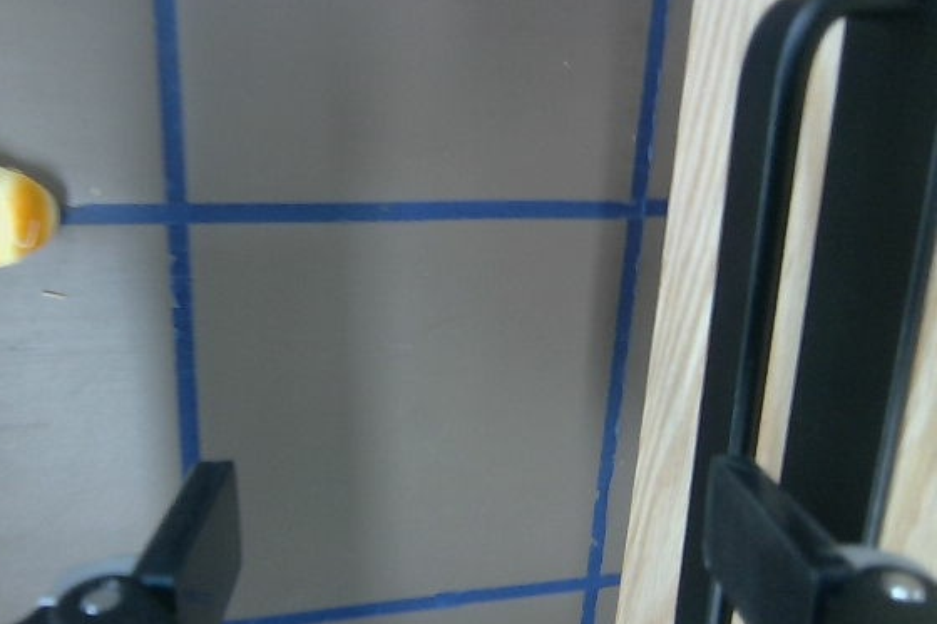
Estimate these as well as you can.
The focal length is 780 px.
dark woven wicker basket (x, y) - no dark woven wicker basket visible
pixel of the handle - [748, 273]
